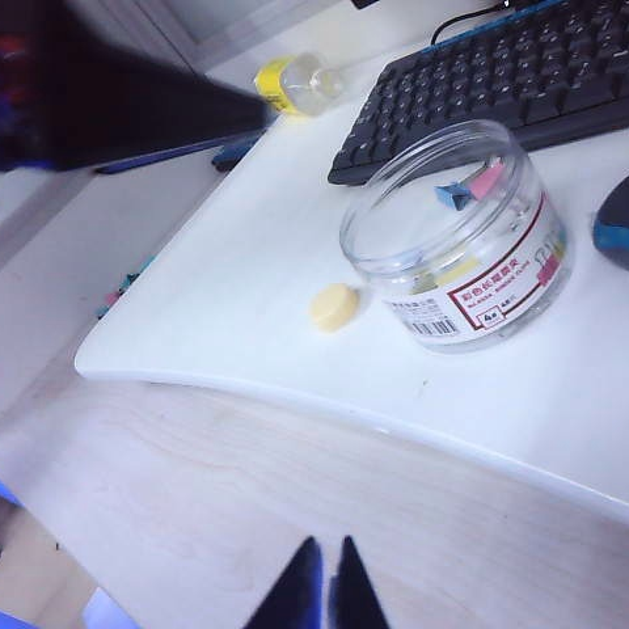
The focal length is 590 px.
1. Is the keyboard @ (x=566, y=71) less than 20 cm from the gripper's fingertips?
No
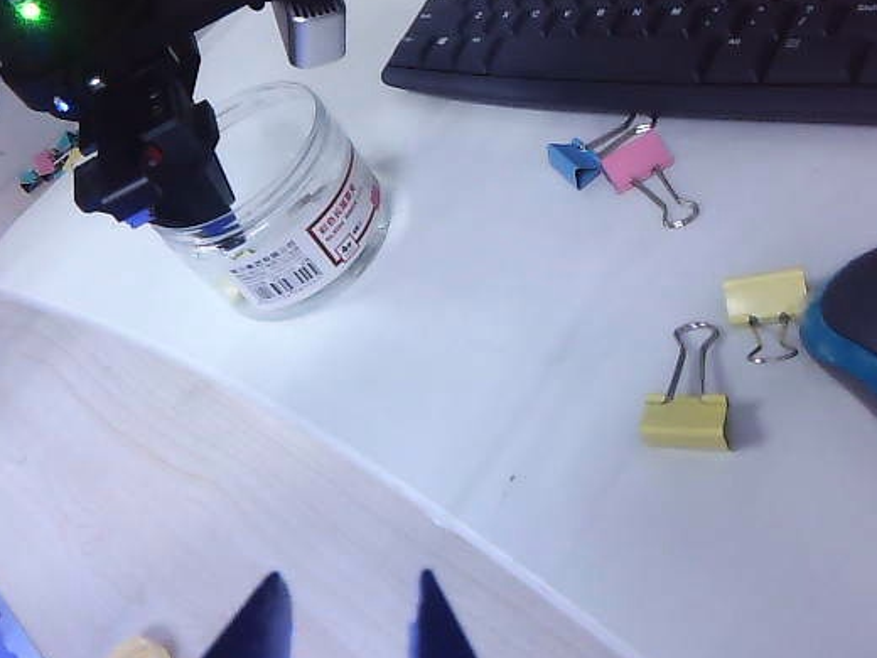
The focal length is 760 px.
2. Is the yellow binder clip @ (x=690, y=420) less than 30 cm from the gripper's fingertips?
Yes
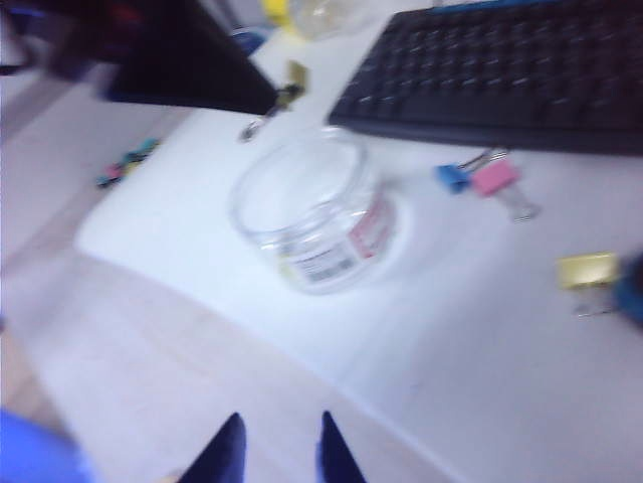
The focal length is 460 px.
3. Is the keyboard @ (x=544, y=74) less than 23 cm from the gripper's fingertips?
No
